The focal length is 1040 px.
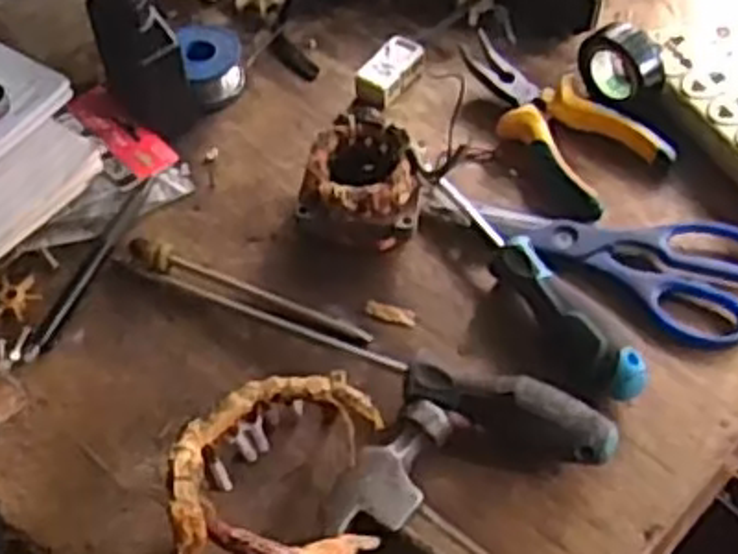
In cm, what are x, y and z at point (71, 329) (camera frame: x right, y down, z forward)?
(-17.3, 3.1, 60.1)

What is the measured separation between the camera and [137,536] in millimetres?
524

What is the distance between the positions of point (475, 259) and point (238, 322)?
147mm

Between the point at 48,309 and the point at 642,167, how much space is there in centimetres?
37.7

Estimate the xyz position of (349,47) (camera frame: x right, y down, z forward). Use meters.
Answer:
(-0.014, -0.163, 0.736)

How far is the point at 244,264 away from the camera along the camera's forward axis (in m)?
0.63

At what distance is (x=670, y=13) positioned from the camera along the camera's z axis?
0.74m

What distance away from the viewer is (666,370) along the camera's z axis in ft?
1.86

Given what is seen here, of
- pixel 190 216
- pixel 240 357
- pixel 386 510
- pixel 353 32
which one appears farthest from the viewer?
pixel 353 32

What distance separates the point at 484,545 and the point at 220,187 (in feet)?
0.94

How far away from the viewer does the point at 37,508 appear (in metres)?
0.54

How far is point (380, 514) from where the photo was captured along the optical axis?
0.51 m

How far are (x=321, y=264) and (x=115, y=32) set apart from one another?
0.19 metres

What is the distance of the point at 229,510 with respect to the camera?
0.54 meters

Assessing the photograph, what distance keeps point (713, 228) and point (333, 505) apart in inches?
11.30

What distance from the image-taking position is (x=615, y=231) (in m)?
0.62

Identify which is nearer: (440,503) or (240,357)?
(440,503)

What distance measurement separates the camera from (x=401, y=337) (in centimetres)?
59.5

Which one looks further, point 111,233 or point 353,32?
point 353,32

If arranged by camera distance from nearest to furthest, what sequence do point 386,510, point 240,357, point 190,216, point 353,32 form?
1. point 386,510
2. point 240,357
3. point 190,216
4. point 353,32

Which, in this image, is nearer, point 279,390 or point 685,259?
point 279,390

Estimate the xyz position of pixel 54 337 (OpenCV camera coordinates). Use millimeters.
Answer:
(-182, 35, 597)

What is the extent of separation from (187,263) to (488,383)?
201mm
